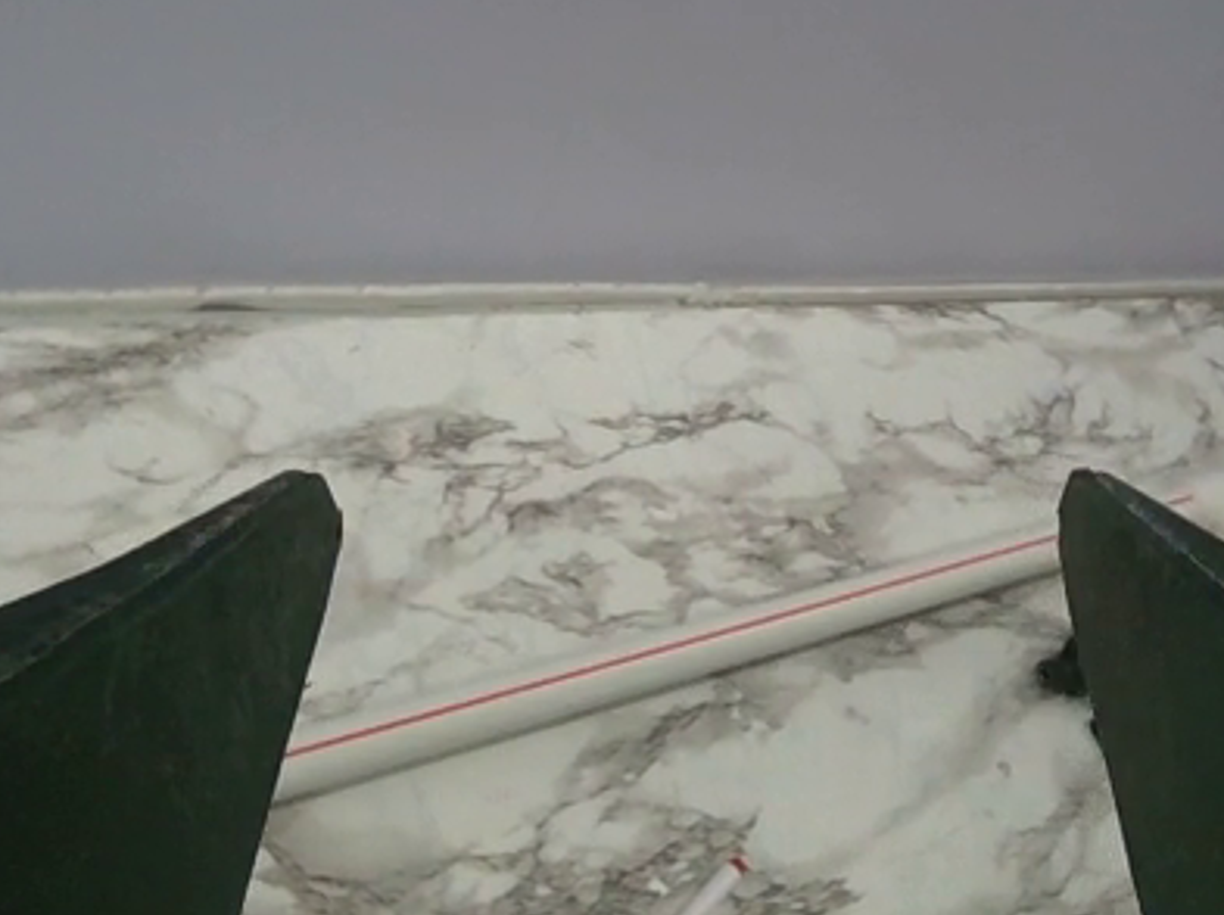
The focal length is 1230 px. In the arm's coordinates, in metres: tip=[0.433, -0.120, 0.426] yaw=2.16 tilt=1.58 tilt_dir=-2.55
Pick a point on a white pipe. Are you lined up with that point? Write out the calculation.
White pipe: at (384, 742)
Spot straight below the gripper: below the picture
Error right in the picture ≈ -0.019 m
Error up in the picture ≈ 0.121 m
Picture right, in the arm's axes = (cos(yaw), sin(yaw)) = (cos(2.16), sin(2.16)) = (-0.556, 0.831)
Picture up, in the arm's axes = (-sin(yaw), cos(yaw)) = (-0.831, -0.556)
Move = error right × picture right + error up × picture up = -0.019 × (-0.556, 0.831) + 0.121 × (-0.831, -0.556) = (-0.090, -0.083) m
Goal = tip + move = (0.433, -0.120) + (-0.090, -0.083) = (0.343, -0.203) m
Length of the move = √((-0.090)² + (-0.083)²) = 0.122 m
Lined up (within 0.02 m)? 0.122 ≥ 0.02, so no
